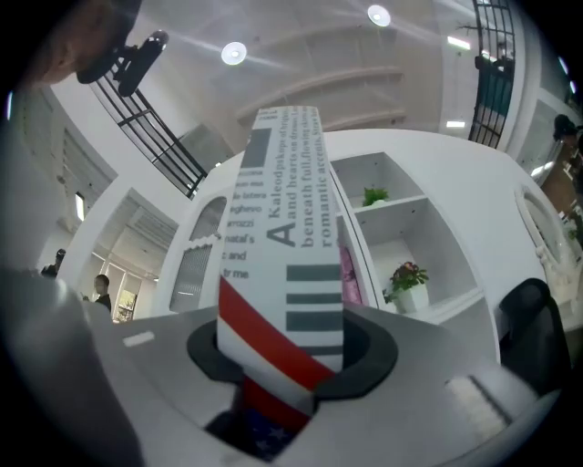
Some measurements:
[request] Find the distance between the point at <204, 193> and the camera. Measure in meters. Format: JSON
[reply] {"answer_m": 1.64}
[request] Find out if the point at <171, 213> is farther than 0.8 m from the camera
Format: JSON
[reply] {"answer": true}
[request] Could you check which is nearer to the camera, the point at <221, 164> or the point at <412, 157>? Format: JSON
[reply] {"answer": "point at <412, 157>"}
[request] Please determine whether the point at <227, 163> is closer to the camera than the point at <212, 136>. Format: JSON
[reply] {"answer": true}
